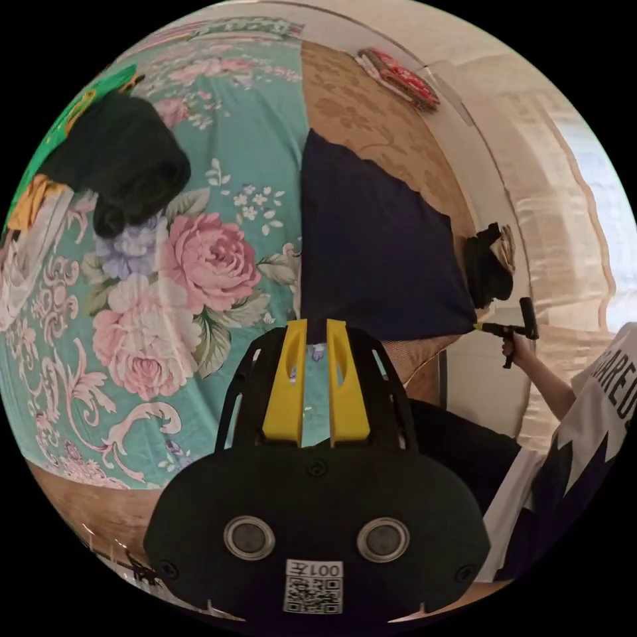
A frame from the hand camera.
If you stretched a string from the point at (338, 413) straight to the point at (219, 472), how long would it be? The estimated distance from the point at (219, 472) to the point at (338, 413) is 1.9in.
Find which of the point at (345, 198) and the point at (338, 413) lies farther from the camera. Between the point at (345, 198) and the point at (338, 413), the one lying at greater depth is the point at (345, 198).
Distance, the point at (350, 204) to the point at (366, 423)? The point at (350, 204) and the point at (366, 423) sit about 12.6in from each other.
